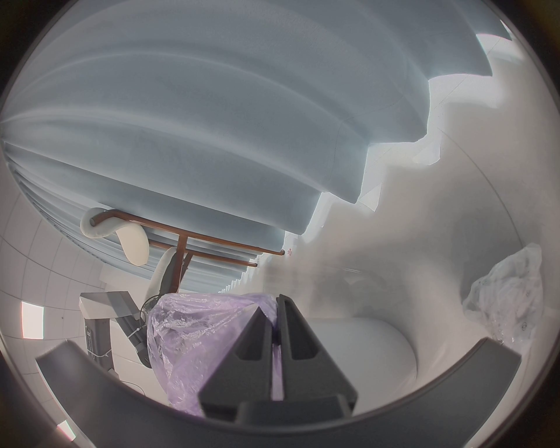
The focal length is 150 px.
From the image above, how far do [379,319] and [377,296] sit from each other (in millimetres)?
40

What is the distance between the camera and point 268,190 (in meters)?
0.382

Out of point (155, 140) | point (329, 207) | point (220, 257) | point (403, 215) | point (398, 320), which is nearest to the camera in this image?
point (398, 320)

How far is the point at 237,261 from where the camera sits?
84.8 cm

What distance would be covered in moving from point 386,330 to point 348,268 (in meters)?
0.147

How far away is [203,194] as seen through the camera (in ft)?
1.116

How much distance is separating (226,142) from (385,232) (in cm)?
29.9

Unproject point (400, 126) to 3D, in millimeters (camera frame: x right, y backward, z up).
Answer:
(184, -164, 148)

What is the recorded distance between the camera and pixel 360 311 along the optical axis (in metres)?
0.237

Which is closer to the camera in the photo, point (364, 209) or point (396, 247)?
point (396, 247)

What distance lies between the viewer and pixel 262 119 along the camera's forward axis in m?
0.204

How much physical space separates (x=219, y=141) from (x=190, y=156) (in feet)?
0.561

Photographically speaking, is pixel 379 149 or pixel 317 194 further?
pixel 317 194

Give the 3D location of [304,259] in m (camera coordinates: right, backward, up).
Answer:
(0.077, -0.454, -0.107)

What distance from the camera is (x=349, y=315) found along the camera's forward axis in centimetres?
25.5

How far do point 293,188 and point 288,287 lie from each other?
32.1cm

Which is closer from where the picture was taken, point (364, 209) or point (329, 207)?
point (364, 209)

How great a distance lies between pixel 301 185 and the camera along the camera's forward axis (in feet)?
1.311

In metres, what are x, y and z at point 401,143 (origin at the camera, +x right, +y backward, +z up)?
(0.235, -0.219, 0.155)

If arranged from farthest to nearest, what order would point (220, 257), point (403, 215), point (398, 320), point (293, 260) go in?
point (220, 257)
point (293, 260)
point (403, 215)
point (398, 320)

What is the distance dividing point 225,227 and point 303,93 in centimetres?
43.1

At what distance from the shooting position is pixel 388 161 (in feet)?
0.833

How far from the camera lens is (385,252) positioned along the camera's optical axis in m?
0.230
